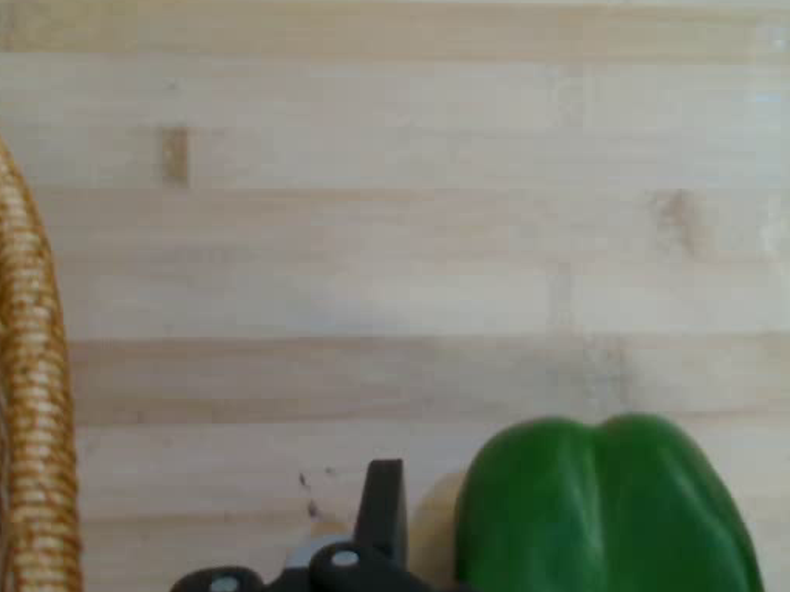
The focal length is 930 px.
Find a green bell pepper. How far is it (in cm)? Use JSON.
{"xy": [605, 534], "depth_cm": 19.1}
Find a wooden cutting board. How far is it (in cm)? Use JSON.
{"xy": [481, 232], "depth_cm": 28.8}
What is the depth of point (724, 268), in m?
0.289
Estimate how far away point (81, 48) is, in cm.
30.1
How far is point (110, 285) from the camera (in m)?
0.269
